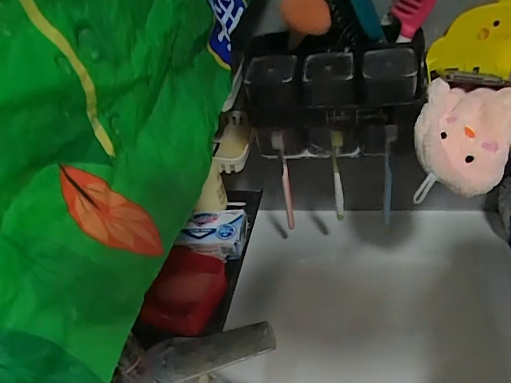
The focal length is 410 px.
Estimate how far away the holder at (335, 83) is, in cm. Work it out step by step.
Endpoints: (244, 88), (425, 88)
Real size ≈ 23.8 cm
Apparent size = 425 − 244 = 181 px
Distance = focal length × real size ÷ apparent size = 410 × 23.8 ÷ 181 = 53.9 cm
